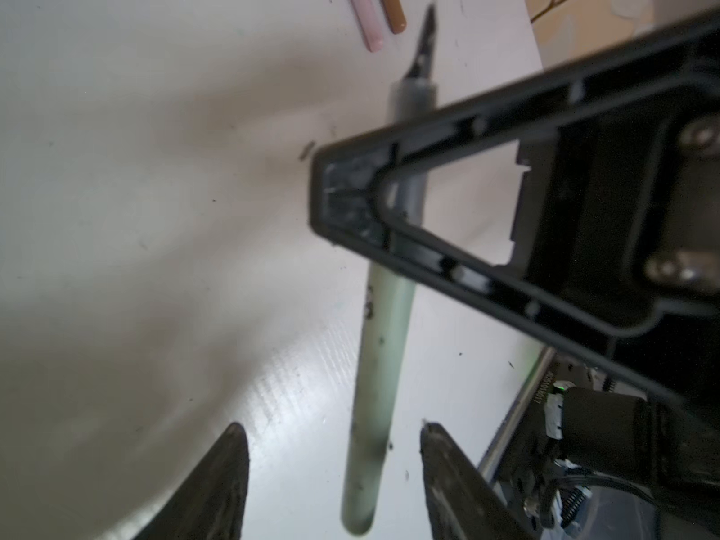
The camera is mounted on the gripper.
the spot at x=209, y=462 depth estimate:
72 millimetres.
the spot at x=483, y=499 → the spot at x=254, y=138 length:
153 millimetres.
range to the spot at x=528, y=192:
87 millimetres.
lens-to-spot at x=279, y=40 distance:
159 millimetres.
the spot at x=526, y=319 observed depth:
59 millimetres.
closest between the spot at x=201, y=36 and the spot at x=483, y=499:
The spot at x=483, y=499.
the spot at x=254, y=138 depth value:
144 millimetres.
